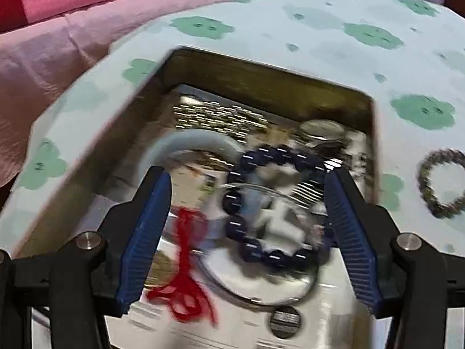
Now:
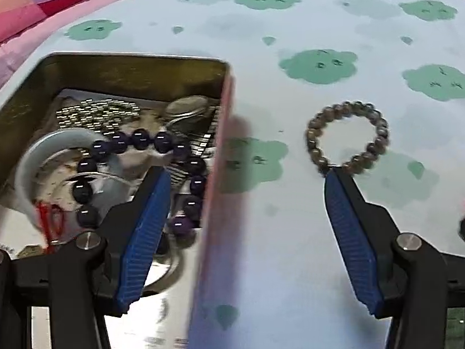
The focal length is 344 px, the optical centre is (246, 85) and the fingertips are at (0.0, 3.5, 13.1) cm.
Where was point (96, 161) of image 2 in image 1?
[246, 171]
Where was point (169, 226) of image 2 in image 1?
[311, 244]
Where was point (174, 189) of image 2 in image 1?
[306, 207]
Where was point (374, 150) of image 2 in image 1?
out of view
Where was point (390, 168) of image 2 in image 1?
out of view
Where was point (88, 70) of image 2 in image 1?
[210, 70]
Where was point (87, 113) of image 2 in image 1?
[215, 116]
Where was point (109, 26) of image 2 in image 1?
[221, 28]
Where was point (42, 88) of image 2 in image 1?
[161, 79]
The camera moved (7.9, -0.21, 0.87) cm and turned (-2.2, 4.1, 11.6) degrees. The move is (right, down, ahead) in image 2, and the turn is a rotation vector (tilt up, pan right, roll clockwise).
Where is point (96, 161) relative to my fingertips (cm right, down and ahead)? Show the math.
In image 1: (246, 171)
Lens distortion: too large to triangulate
Estimated depth: about 17.5 cm
Right of the camera: about -8.3 cm
Down from the camera: about 4.2 cm
From the fingertips = (right, down, depth) - fingertips = (-8.3, 4.2, 17.5) - (0.0, 3.5, 13.1) = (-8.3, 0.7, 4.4) cm
Between the fingers? no
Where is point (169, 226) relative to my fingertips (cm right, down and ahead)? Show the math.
In image 1: (311, 244)
Lens distortion: too large to triangulate
Estimated depth: about 16.6 cm
Right of the camera: about -4.0 cm
Down from the camera: about 7.4 cm
From the fingertips = (right, down, depth) - fingertips = (-4.0, 7.4, 16.6) - (0.0, 3.5, 13.1) = (-4.0, 3.9, 3.5) cm
Between the fingers? no
